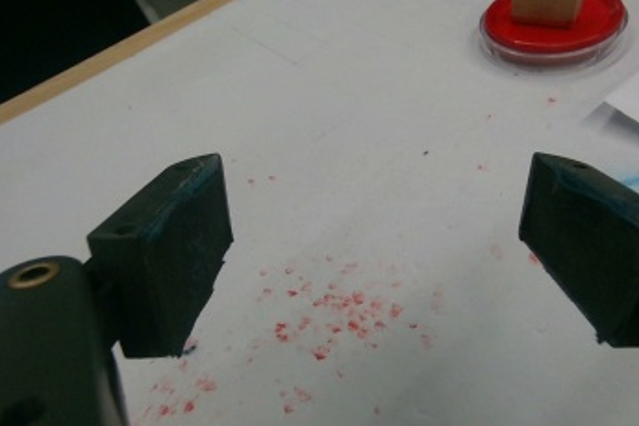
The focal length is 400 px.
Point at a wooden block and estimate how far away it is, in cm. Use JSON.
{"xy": [545, 0], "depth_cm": 22.1}
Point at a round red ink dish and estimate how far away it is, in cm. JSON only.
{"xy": [545, 47], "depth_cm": 21.7}
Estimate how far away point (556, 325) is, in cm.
14.1
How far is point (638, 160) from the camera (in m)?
0.176
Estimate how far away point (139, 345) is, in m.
0.075
